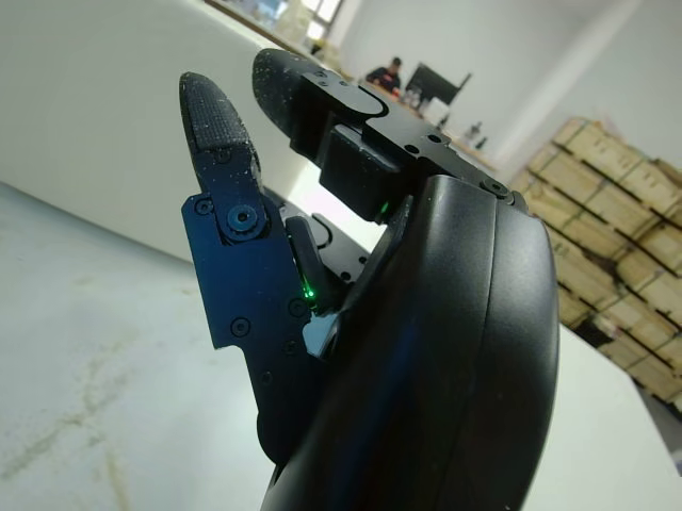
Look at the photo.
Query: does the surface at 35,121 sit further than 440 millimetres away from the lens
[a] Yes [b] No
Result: b
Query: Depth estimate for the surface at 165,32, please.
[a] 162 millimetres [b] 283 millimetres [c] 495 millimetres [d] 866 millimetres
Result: a
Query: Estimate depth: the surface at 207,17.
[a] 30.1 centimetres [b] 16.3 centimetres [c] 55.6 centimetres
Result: b
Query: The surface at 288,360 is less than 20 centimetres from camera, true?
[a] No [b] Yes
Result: b
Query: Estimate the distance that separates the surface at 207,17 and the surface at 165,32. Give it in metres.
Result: 0.022 metres.
